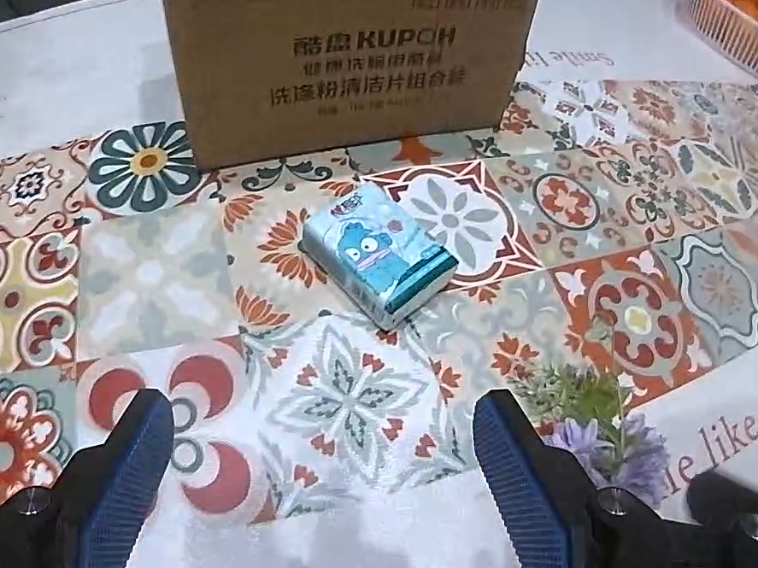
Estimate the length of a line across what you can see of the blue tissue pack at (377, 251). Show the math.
True size ≈ 5.6 cm
Edge pixels: (340, 289), (412, 217)
Apparent size = √((412 - 340)² + (289 - 217)²) = 102 px
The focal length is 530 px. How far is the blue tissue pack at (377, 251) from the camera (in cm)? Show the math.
Depth = focal length × true size / apparent size = 530 × 5.6 / 102 = 29.1 cm
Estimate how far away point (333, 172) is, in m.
0.350
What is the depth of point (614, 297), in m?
0.292
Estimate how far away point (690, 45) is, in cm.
52.6
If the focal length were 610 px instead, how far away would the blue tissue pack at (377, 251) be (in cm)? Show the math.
Depth = focal length × true size / apparent size = 610 × 5.6 / 102 = 33.5 cm
